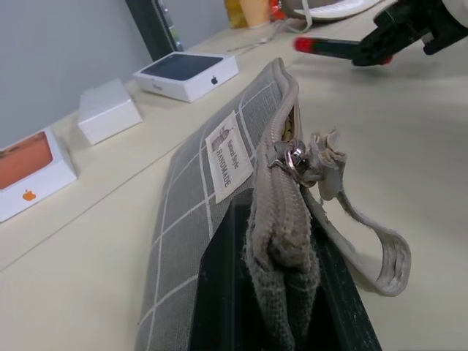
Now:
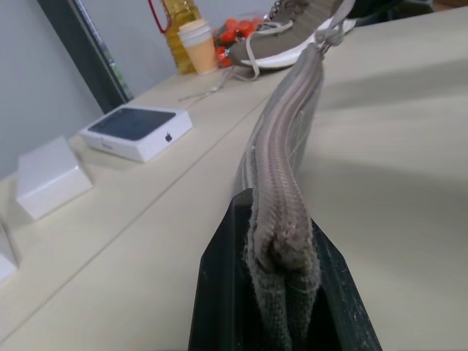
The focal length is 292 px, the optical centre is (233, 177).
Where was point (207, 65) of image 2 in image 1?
[259, 18]
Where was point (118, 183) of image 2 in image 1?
[165, 118]
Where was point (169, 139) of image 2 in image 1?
[215, 82]
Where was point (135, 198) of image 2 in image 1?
[179, 130]
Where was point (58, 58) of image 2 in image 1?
[117, 10]
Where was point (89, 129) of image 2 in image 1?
[142, 71]
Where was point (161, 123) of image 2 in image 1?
[208, 66]
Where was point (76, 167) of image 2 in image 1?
[129, 100]
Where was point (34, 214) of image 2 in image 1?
[91, 139]
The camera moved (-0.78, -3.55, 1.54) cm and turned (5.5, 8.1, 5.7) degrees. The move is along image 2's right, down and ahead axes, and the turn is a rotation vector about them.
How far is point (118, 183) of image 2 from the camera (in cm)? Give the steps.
Same point in image 1: (165, 118)
Lens distortion: small
With the camera's turn undone = (165, 118) rotated by (-5.5, -8.1, -5.7) degrees = (117, 154)
Disparity in y = 154 - 183 = -29 px
Pixels from centre = 154 - 177 = -23 px
Depth = (focal length * move down - pixels from centre * move ahead) / disparity = (292 * (-3.55) - (-23) * 1.54) / (-29) = (-1036.6 - (-35.42)) / (-29) = -1001.18 / (-29) = 34.5 cm
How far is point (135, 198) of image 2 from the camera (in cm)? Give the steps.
Same point in image 1: (179, 130)
Lens distortion: small
With the camera's turn undone = (179, 130) rotated by (-5.5, -8.1, -5.7) degrees = (132, 165)
Disparity in y = 165 - 198 = -33 px
Pixels from centre = 165 - 177 = -12 px
Depth = (focal length * move down - pixels from centre * move ahead) / disparity = (292 * (-3.55) - (-12) * 1.54) / (-33) = (-1036.6 - (-18.48)) / (-33) = -1018.12 / (-33) = 30.9 cm
